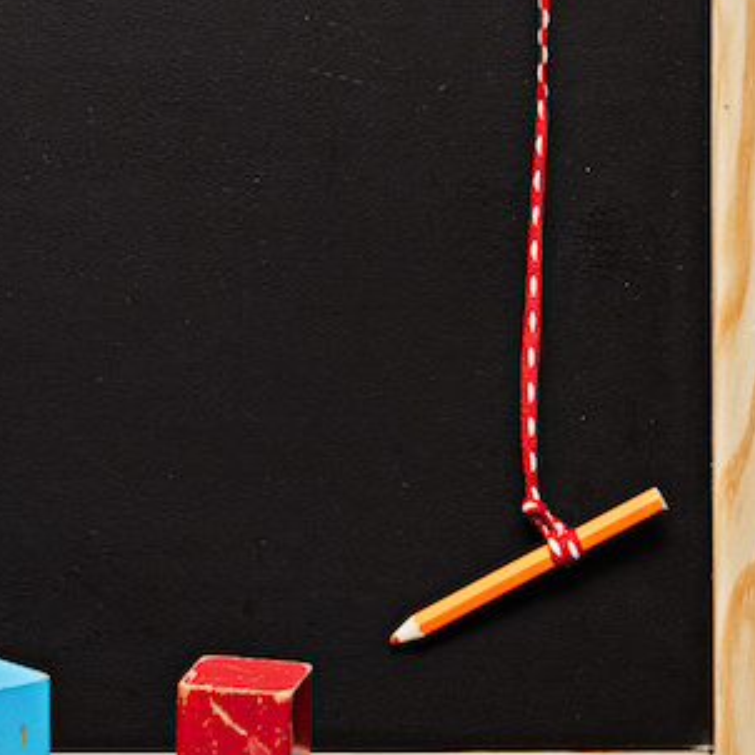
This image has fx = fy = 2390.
> How wide should I open the fingers to get around the orange pencil @ (x=523, y=568), in cm? Just the number.
0.7
> How long is it, the orange pencil @ (x=523, y=568), in cm? Just the number.
8.5
> Estimate depth: the string loop @ (x=536, y=196). (in cm) Just the number.
65.7
